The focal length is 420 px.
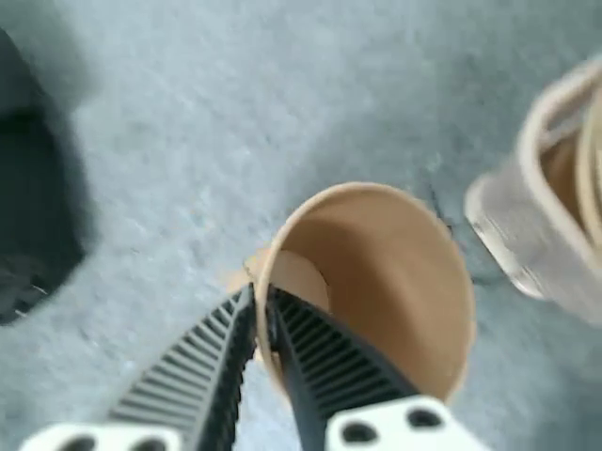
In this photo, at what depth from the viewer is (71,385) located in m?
0.32

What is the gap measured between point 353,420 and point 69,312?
313 millimetres

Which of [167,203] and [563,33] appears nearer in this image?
[563,33]

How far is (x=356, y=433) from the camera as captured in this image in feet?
0.25

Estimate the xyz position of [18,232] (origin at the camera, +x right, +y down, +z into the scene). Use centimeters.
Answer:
(-19.9, 0.5, 30.3)

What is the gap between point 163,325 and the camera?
0.30m

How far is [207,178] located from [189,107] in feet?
0.17

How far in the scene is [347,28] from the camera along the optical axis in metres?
0.27

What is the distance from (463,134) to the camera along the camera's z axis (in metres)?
0.24

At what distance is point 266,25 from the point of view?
282mm

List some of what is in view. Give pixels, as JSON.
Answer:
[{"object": "brown paper cup", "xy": [395, 272]}]

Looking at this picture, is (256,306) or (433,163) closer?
(256,306)

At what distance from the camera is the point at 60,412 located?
327 millimetres

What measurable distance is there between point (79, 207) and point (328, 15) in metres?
0.23

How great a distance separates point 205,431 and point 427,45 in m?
0.24

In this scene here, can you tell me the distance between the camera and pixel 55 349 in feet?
1.08

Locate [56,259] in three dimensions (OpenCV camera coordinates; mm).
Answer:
(-183, 27, 324)

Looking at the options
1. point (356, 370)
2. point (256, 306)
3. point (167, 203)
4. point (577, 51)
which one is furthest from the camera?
point (167, 203)
